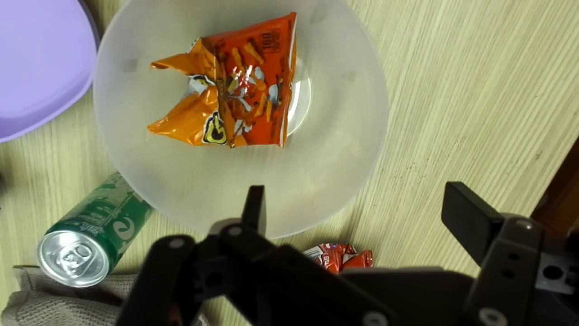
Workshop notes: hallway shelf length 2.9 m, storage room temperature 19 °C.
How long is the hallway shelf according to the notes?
2.9 m
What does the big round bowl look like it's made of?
It seems to be made of cloudy, translucent plastic.
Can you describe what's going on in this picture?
A black gripper hovers over a pale wood-look surface where a translucent bowl holds a crumpled orange snack bag, with a green can, a purple dish, a grey cloth and a small red packet around it.
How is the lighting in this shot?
Fairly bright, with slightly soft detail.
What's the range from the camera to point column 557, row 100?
approximately 0.310 m
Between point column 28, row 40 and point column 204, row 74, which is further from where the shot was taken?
point column 28, row 40
